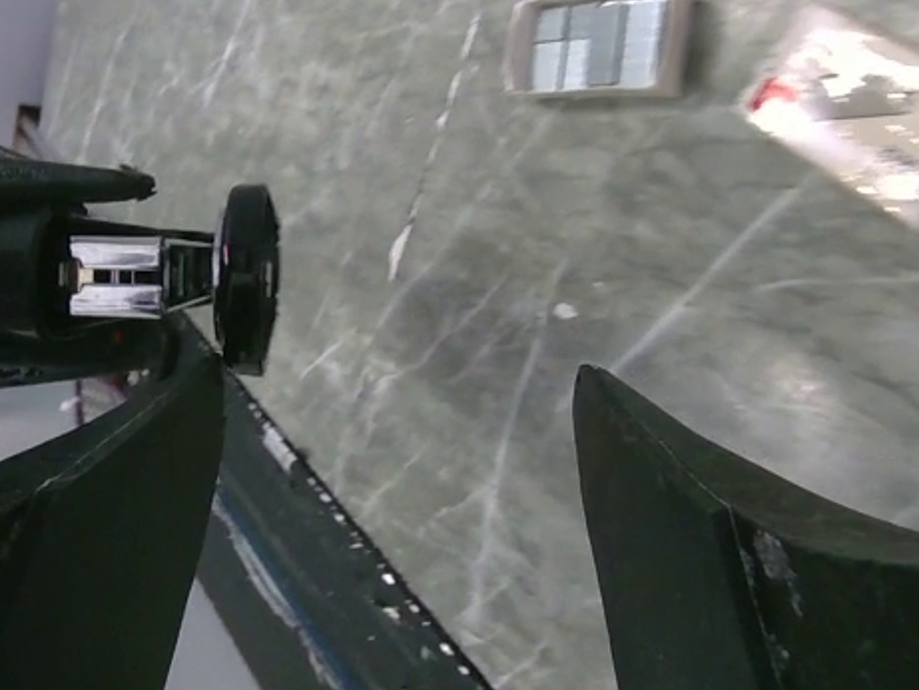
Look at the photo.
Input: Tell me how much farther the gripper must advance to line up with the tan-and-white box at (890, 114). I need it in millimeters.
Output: 57 millimeters
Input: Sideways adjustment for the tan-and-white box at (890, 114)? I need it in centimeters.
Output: Right 10.6 centimeters
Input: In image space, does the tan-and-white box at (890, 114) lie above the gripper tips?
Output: Yes
